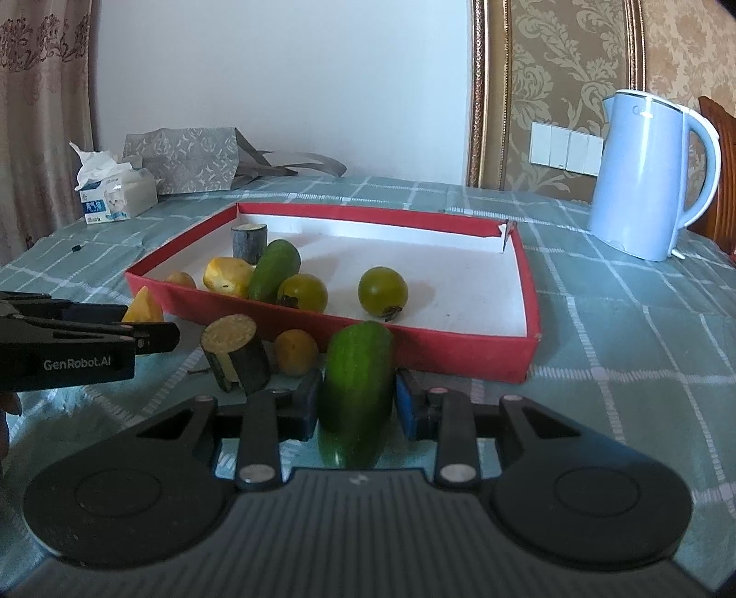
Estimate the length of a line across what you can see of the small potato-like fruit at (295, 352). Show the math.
Real size ≈ 2.5 cm
Opposite edges: (275, 356), (317, 349)
Size in pixels = √((317 - 275)² + (356 - 349)²) = 43 px
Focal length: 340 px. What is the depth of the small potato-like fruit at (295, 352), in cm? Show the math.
Depth = focal length × real size / size in pixels = 340 × 2.5 / 43 = 19.8 cm
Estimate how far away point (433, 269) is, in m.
0.303
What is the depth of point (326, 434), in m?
0.115
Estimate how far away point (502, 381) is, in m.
0.185
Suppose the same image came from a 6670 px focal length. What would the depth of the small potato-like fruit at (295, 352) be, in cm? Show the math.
Depth = focal length × real size / size in pixels = 6670 × 2.5 / 43 = 387.8 cm
